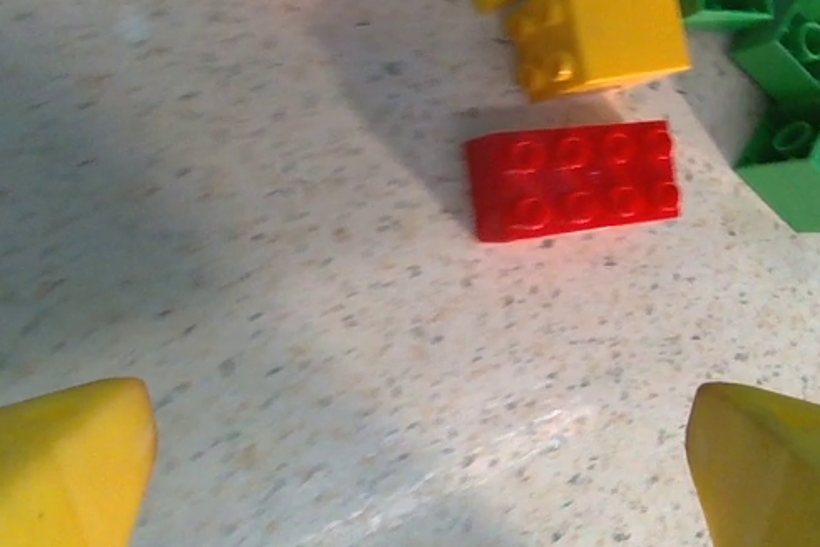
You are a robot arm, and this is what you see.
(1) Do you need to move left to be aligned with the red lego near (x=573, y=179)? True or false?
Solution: false
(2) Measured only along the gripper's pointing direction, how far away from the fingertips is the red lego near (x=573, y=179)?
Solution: Something like 4.1 inches.
